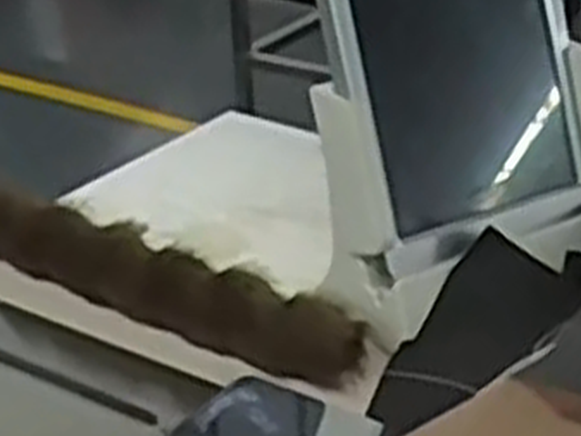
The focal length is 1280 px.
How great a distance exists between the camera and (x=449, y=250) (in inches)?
26.37

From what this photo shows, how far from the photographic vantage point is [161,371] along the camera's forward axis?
654 mm

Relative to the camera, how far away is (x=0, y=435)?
1.978ft

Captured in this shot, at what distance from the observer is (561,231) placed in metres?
0.691

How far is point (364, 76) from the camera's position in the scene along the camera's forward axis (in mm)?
636

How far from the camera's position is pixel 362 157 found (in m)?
0.638

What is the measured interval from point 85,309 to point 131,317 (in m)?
0.028

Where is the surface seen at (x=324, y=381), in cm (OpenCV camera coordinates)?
(1.7, 8.1, 63.5)

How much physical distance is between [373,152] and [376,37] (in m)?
0.057

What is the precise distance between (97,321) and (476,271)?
0.666 feet

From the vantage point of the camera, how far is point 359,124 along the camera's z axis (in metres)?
0.632

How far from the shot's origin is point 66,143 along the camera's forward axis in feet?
8.675

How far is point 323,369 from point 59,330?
0.148 metres

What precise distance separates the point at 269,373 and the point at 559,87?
0.218m

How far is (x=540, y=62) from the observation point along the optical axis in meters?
0.676

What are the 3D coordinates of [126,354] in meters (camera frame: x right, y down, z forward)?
(-0.084, 0.070, 0.669)

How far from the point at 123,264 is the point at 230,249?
0.082 meters

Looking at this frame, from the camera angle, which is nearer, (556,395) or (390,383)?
(556,395)

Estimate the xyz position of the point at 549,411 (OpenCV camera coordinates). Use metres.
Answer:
(0.117, 0.088, 0.575)
